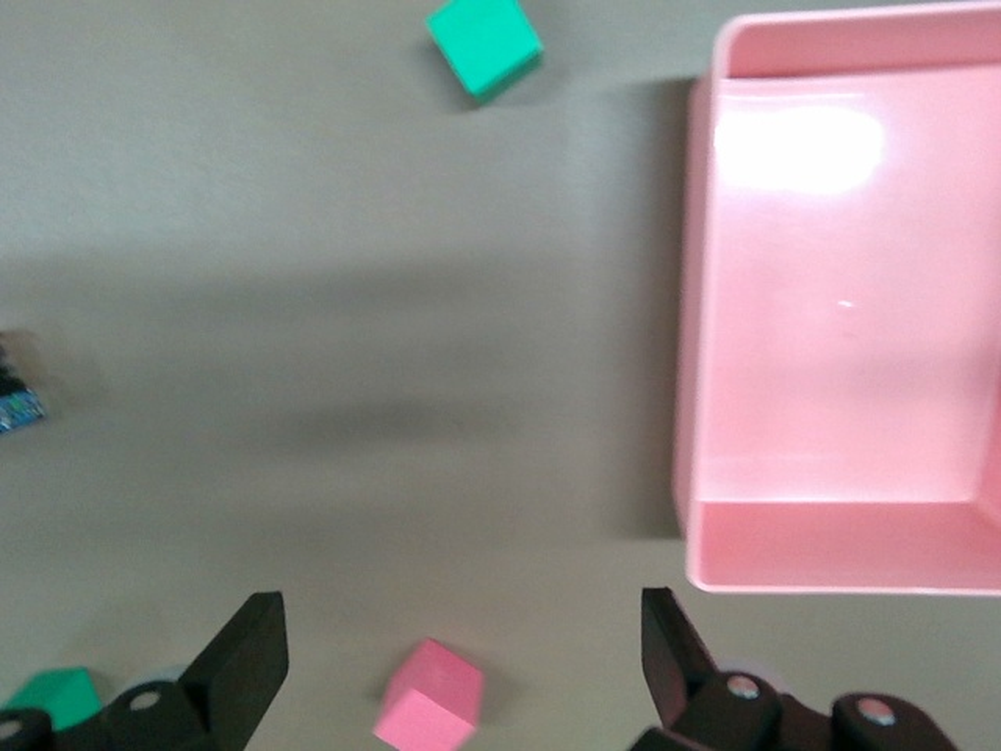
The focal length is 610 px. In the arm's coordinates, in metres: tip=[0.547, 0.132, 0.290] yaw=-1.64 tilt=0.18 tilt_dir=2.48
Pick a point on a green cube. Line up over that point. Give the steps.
Green cube: pixel (488, 39)
Spot straight below the gripper: (525, 353)
Gap right in the picture ~ -0.017 m
Gap up in the picture ~ 0.196 m
Picture right, in the arm's axes = (cos(yaw), sin(yaw)) = (cos(-1.64), sin(-1.64)) = (-0.069, -0.998)
Picture up, in the arm's axes = (-sin(yaw), cos(yaw)) = (0.998, -0.069)
Move = gap right * picture right + gap up * picture up = -0.017 * (-0.069, -0.998) + 0.196 * (0.998, -0.069) = (0.197, 0.003) m
Goal = tip + move = (0.547, 0.132) + (0.197, 0.003) = (0.744, 0.135) m
Length of the move = sqrt(0.197**2 + 0.003**2) = 0.197 m
Lined up to begin with (within 0.02 m)? 0.197 >= 0.02, so no
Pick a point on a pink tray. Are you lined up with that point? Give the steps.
Pink tray: pixel (839, 462)
Spot straight below the gripper: (525, 353)
Gap right in the picture ~ 0.234 m
Gap up in the picture ~ -0.083 m
Picture right, in the arm's axes = (cos(yaw), sin(yaw)) = (cos(-1.64), sin(-1.64)) = (-0.069, -0.998)
Picture up, in the arm's axes = (-sin(yaw), cos(yaw)) = (0.998, -0.069)
Move = gap right * picture right + gap up * picture up = 0.234 * (-0.069, -0.998) + (-0.083) * (0.998, -0.069) = (-0.099, -0.228) m
Goal = tip + move = (0.547, 0.132) + (-0.099, -0.228) = (0.448, -0.096) m
Length of the move = sqrt((-0.099)**2 + (-0.228)**2) = 0.249 m
Lined up (within 0.02 m)? 0.249 >= 0.02, so no
